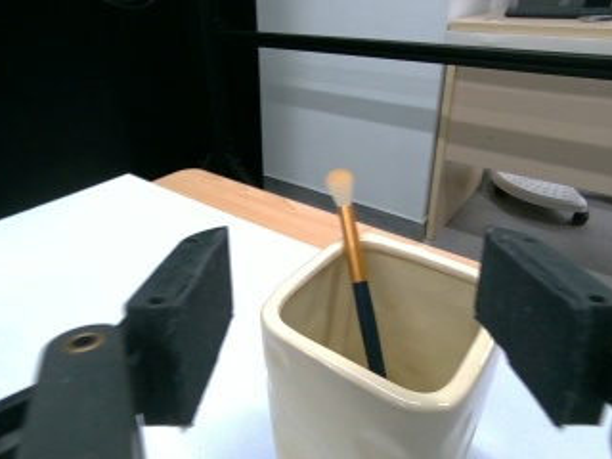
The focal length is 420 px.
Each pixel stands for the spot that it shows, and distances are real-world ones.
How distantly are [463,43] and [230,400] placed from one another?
1192mm

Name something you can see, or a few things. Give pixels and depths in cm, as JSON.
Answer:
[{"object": "brush", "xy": [356, 282], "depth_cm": 18.7}, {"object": "cup", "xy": [375, 402], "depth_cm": 12.6}]

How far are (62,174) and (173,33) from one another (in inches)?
22.70

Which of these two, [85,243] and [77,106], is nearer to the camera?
[85,243]

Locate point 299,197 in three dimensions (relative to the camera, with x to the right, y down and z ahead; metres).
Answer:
(-0.026, -0.132, 1.746)

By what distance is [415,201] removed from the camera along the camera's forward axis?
148.7 centimetres

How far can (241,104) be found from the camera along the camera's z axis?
1413mm

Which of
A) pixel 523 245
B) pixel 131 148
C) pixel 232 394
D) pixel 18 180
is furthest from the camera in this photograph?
pixel 131 148

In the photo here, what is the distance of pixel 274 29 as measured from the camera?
151.3 cm

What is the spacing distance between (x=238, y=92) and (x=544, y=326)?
1.429 m

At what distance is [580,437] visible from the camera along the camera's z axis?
22.0 centimetres

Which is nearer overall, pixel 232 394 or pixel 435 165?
pixel 232 394

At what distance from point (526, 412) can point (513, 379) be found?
2.3cm

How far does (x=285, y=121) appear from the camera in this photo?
1703mm

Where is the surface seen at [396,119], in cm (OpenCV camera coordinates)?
(30.9, -37.2, 139.5)

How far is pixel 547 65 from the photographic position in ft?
2.681

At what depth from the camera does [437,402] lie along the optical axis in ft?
0.397

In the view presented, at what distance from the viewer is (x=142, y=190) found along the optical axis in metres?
0.511
